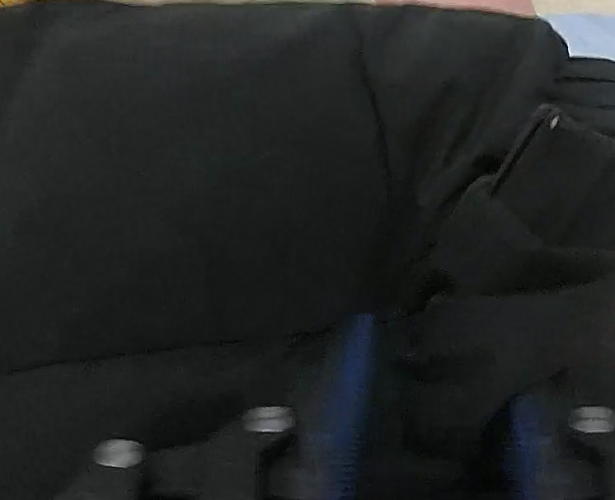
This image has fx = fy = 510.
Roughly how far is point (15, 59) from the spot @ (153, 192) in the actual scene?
6.6 cm or so.
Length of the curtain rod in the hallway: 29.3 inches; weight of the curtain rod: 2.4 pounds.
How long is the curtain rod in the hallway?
The curtain rod in the hallway is 29.3 inches long.
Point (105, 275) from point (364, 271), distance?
I'd say 6.5 cm.
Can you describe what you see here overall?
A dark piece of clothing or fabric with folds and seams fills most of the view, lying on a lighter, multicoloured surface that shows along the top. At the bottom, blurry dark parts with silvery round ends and blue strips, probably the gripper, reach into view.
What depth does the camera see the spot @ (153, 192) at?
That's 11.9 cm.
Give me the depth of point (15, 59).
It's 12.6 cm away.
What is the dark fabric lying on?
A lighter, multicoloured surface
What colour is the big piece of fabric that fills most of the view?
The fabric is black.
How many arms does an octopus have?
An octopus has eight arms.
